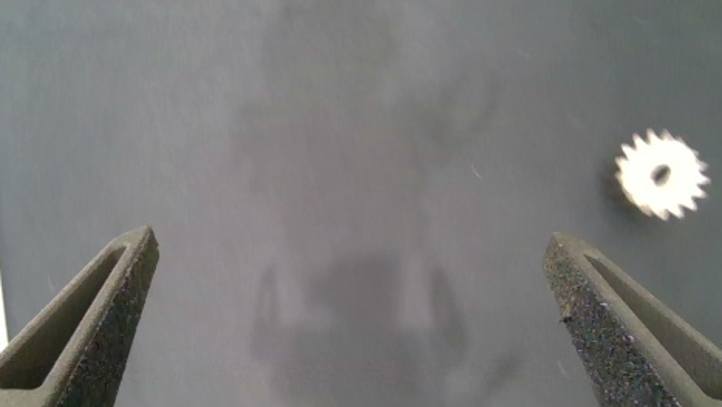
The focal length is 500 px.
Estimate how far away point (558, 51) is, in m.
0.303
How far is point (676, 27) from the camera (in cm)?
29.6
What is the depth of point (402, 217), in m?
0.316
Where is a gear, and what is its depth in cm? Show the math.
Pixel: (660, 167)
Edges: (636, 205), (685, 144)
Apparent size = √((685 − 636)² + (205 − 144)²) = 78 px
Physical size ≈ 4.2 cm
Depth = focal length × physical size ÷ apparent size = 500 × 4.2 ÷ 78 = 26.9 cm
